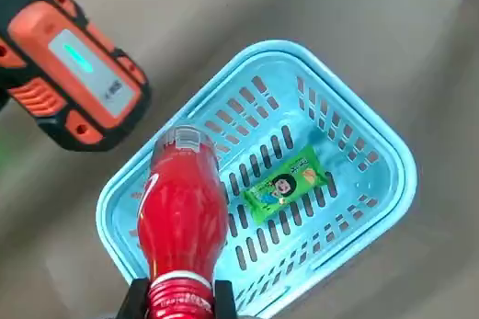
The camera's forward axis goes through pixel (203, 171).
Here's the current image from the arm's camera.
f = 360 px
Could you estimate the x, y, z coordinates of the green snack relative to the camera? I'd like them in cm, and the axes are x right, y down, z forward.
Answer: [13.6, 0.4, 49.8]
